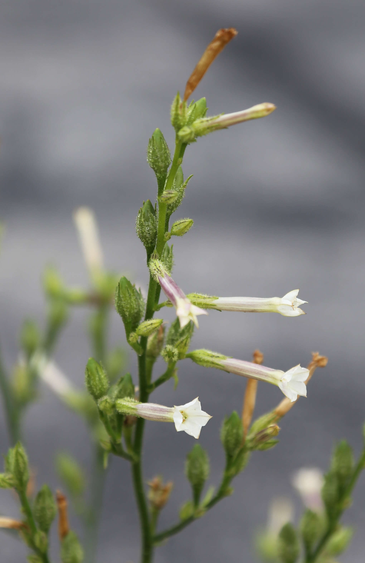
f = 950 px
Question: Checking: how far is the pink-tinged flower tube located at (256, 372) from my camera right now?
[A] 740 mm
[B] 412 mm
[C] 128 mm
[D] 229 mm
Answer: D

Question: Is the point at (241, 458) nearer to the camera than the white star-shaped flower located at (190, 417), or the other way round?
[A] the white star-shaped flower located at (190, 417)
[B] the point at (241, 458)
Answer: A

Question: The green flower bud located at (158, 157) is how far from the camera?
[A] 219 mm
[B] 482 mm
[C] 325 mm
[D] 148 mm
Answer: A

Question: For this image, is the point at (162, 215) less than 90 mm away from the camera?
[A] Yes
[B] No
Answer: B

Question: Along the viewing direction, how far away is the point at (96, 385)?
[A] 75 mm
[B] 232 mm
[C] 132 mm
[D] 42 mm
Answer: B

